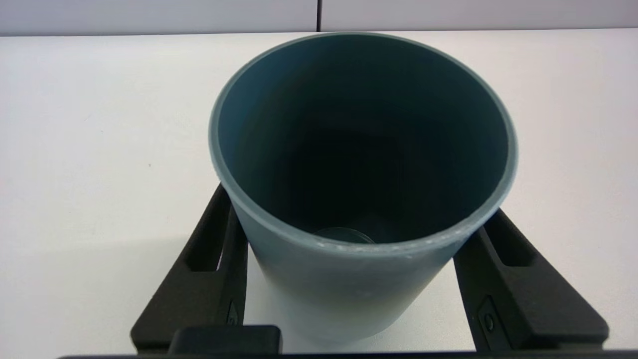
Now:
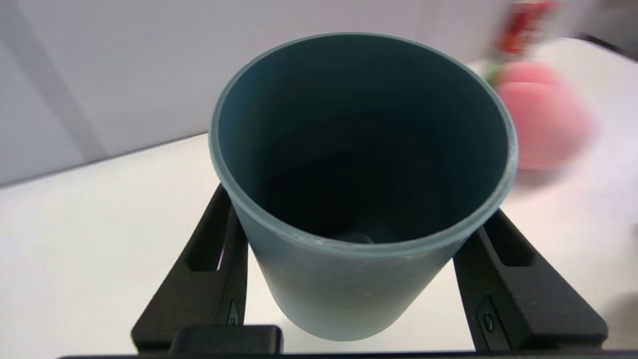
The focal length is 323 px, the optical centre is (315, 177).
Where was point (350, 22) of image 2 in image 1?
out of view
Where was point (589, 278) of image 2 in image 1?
out of view
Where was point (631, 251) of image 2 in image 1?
out of view
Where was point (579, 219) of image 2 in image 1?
out of view
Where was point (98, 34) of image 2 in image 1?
out of view
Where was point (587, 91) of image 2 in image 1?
out of view
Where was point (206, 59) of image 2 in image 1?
out of view
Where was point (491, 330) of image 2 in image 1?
on the gripper
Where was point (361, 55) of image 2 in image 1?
moved
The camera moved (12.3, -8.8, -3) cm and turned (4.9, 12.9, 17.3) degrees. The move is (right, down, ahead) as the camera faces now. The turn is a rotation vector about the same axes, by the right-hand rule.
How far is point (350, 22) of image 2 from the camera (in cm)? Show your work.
Same point in image 1: out of view, so can't triangulate
Estimated depth ~ 38.4 cm
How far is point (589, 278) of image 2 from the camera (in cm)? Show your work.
Same point in image 1: out of view, so can't triangulate
Estimated depth ~ 28.6 cm
